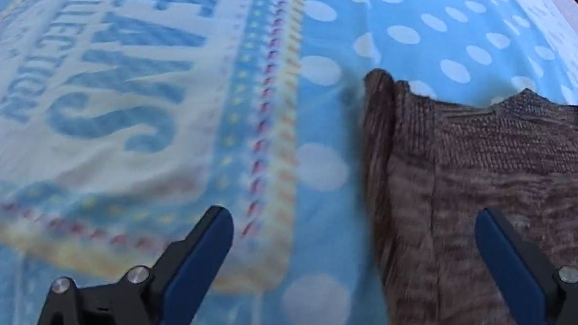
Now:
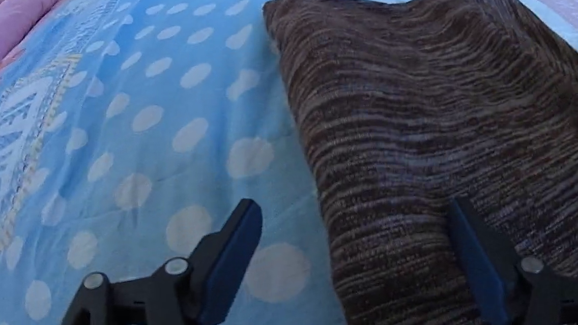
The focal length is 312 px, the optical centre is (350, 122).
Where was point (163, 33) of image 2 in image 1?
[428, 20]
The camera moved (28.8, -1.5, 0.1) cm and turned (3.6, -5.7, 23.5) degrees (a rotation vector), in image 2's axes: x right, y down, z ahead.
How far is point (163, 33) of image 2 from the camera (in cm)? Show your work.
Same point in image 1: (428, 20)
Lens distortion: too large to triangulate
Estimated depth ≈ 30.9 cm
